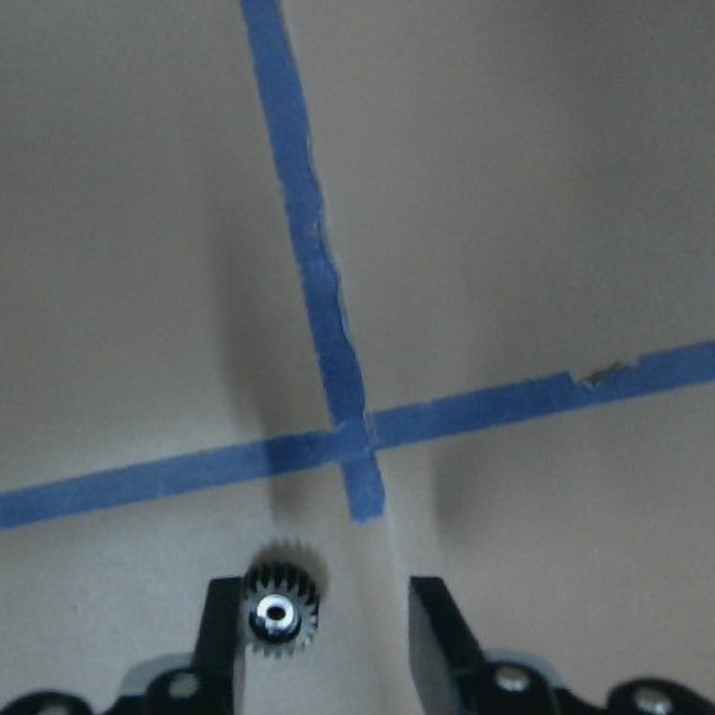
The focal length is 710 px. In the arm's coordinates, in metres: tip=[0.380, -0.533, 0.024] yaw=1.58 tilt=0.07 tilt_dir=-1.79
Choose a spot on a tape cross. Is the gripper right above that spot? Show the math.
Tape cross: pixel (360, 442)
Spot straight below the gripper: (325, 574)
Gap right in the picture ~ 0.009 m
Gap up in the picture ~ 0.036 m
Picture right, in the arm's axes = (cos(yaw), sin(yaw)) = (cos(1.58), sin(1.58)) = (-0.009, 1.000)
Picture up, in the arm's axes = (-sin(yaw), cos(yaw)) = (-1.000, -0.009)
Move = gap right * picture right + gap up * picture up = 0.009 * (-0.009, 1.000) + 0.036 * (-1.000, -0.009) = (-0.036, 0.009) m
Goal = tip + move = (0.380, -0.533) + (-0.036, 0.009) = (0.344, -0.524) m
Length of the move = sqrt((-0.036)**2 + 0.009**2) = 0.037 m
Lined up (within 0.02 m)? 0.037 >= 0.02, so no
